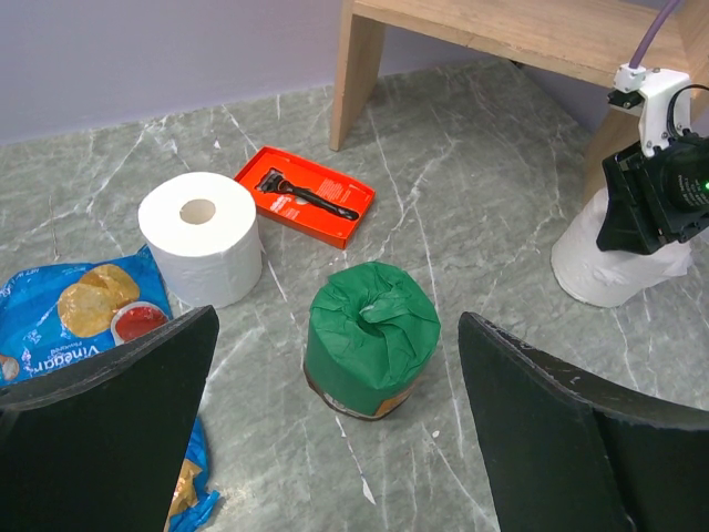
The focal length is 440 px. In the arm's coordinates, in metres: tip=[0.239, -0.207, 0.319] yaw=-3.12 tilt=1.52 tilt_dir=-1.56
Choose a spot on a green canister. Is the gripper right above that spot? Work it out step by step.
Green canister: pixel (371, 338)
Where the gripper would land: (302, 484)
Gap right in the picture ≈ 0.045 m
Gap up in the picture ≈ 0.091 m
Picture right, in the arm's axes = (cos(yaw), sin(yaw)) = (cos(-3.12), sin(-3.12)) = (-1.000, -0.022)
Picture up, in the arm's axes = (-sin(yaw), cos(yaw)) = (0.022, -1.000)
Move = gap right * picture right + gap up * picture up = 0.045 * (-1.000, -0.022) + 0.091 * (0.022, -1.000) = (-0.043, -0.092) m
New position = tip + move = (0.239, -0.207) + (-0.043, -0.092) = (0.196, -0.299) m
Distance to move = sqrt((-0.043)^2 + (-0.092)^2) = 0.102 m
Lined up (within 0.02 m)? 0.102 >= 0.02, so no
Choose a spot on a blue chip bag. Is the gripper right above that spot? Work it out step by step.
Blue chip bag: pixel (78, 316)
Where the gripper would land: (302, 484)
Gap right in the picture ≈ -0.228 m
Gap up in the picture ≈ 0.131 m
Picture right, in the arm's axes = (cos(yaw), sin(yaw)) = (cos(-3.12), sin(-3.12)) = (-1.000, -0.022)
Picture up, in the arm's axes = (-sin(yaw), cos(yaw)) = (0.022, -1.000)
Move = gap right * picture right + gap up * picture up = -0.228 * (-1.000, -0.022) + 0.131 * (0.022, -1.000) = (0.231, -0.126) m
New position = tip + move = (0.239, -0.207) + (0.231, -0.126) = (0.470, -0.333) m
Distance to move = sqrt(0.231^2 + (-0.126)^2) = 0.263 m
Lined up (within 0.02 m)? 0.263 >= 0.02, so no
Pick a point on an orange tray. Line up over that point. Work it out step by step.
Orange tray: pixel (305, 196)
Where the gripper would land: (302, 484)
Gap right in the picture ≈ -0.025 m
Gap up in the picture ≈ 0.339 m
Picture right, in the arm's axes = (cos(yaw), sin(yaw)) = (cos(-3.12), sin(-3.12)) = (-1.000, -0.022)
Picture up, in the arm's axes = (-sin(yaw), cos(yaw)) = (0.022, -1.000)
Move = gap right * picture right + gap up * picture up = -0.025 * (-1.000, -0.022) + 0.339 * (0.022, -1.000) = (0.032, -0.338) m
New position = tip + move = (0.239, -0.207) + (0.032, -0.338) = (0.271, -0.545) m
Distance to move = sqrt(0.032^2 + (-0.338)^2) = 0.340 m
Lined up before the move (within 0.02 m)? 0.340 >= 0.02, so no
